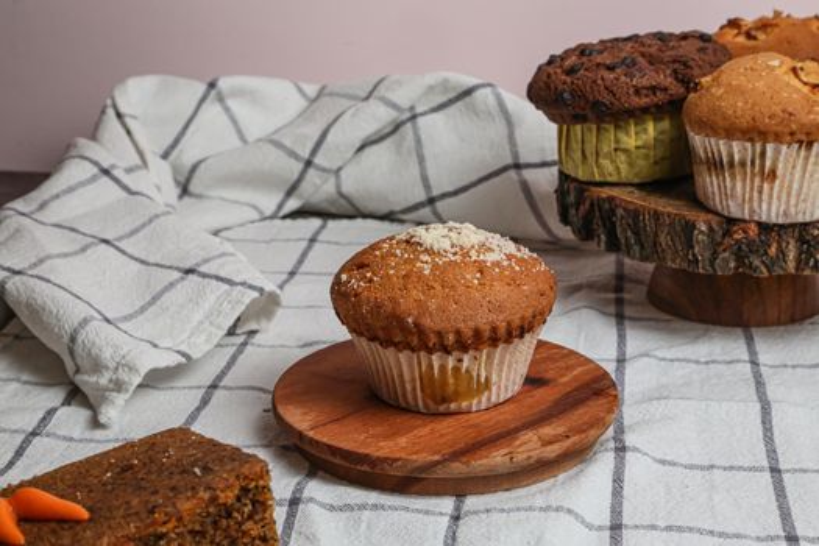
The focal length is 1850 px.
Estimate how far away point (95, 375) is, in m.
0.750
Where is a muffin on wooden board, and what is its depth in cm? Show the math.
Location: (445, 315)
Endpoints: (336, 311), (545, 320)
Size in the image = sqrt((545 - 336)^2 + (320 - 311)^2) = 209 px
Actual size ≈ 7.8 cm
Depth = focal length * actual size / size in the image = 1850 * 7.8 / 209 = 69.0 cm
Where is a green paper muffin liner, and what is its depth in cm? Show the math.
Location: (626, 150)
Endpoints: (559, 153), (687, 147)
Size in the image = sqrt((687 - 559)^2 + (153 - 147)^2) = 128 px
Actual size ≈ 5.6 cm
Depth = focal length * actual size / size in the image = 1850 * 5.6 / 128 = 80.9 cm
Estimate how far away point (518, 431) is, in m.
0.676
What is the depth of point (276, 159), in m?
0.987
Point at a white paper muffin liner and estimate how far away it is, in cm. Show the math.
Location: (448, 375)
Endpoints: (368, 376), (526, 372)
Size in the image = sqrt((526 - 368)^2 + (376 - 372)^2) = 158 px
Actual size ≈ 5.9 cm
Depth = focal length * actual size / size in the image = 1850 * 5.9 / 158 = 69.1 cm
